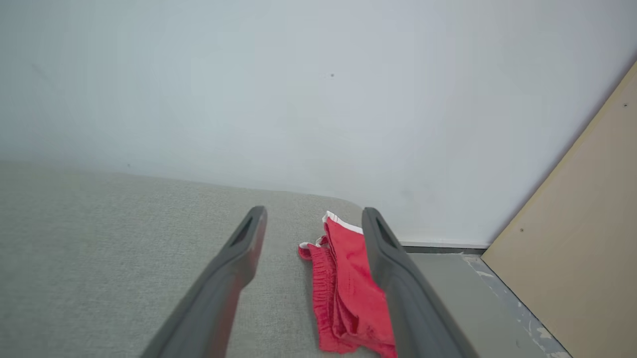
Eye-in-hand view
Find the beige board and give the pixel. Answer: x=587, y=238
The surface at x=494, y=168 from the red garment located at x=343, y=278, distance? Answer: 30.5 inches
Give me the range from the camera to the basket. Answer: Can't see any basket
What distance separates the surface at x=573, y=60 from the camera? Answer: 24.3 inches
